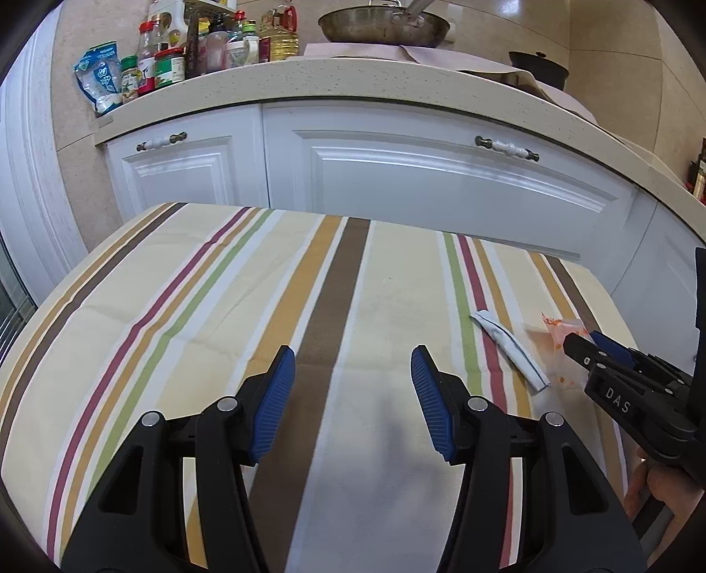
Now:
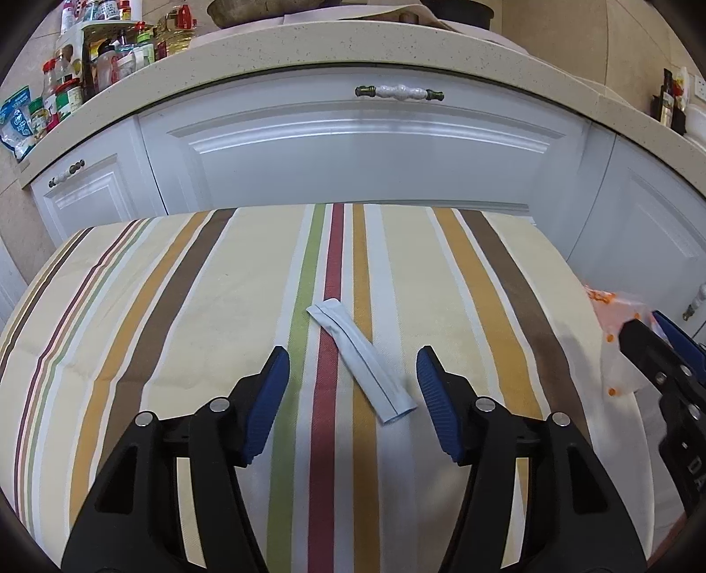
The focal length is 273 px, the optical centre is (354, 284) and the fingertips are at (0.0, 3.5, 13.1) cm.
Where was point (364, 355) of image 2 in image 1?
[524, 351]
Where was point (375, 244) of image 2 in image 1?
[499, 274]
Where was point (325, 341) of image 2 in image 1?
[486, 339]
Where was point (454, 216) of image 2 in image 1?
[542, 260]
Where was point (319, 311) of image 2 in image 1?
[481, 317]
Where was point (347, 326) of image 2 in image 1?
[504, 330]
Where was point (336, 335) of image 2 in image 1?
[498, 335]
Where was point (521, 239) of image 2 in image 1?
[587, 284]
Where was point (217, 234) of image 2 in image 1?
[362, 241]
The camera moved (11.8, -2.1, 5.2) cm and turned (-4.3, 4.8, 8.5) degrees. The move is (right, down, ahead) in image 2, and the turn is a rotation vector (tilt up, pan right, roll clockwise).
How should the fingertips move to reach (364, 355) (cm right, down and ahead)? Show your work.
Same point in image 1: (524, 351)
Lens distortion: too large to triangulate
Depth by eye ≈ 15.0 cm
Right of the camera = (x − centre x) × depth ÷ focal length = (364 − 354) × 15.0 ÷ 273 = 0.5 cm
Down from the camera = (y − centre y) × depth ÷ focal length = (355 − 284) × 15.0 ÷ 273 = 3.9 cm
Offset = (right, down, depth) − fingertips = (0.5, 3.9, 15.0) − (0.0, 3.5, 13.1) = (0.5, 0.4, 1.9) cm
If I closed now, would that point be between the fingertips? no
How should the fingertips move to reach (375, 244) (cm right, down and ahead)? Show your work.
Same point in image 1: (499, 274)
Lens distortion: too large to triangulate
Depth by eye ≈ 23.8 cm
Right of the camera = (x − centre x) × depth ÷ focal length = (375 − 354) × 23.8 ÷ 273 = 1.8 cm
Down from the camera = (y − centre y) × depth ÷ focal length = (244 − 284) × 23.8 ÷ 273 = -3.5 cm
Offset = (right, down, depth) − fingertips = (1.8, -3.5, 23.8) − (0.0, 3.5, 13.1) = (1.8, -7.0, 10.7) cm
If I closed now, would that point be between the fingertips? no
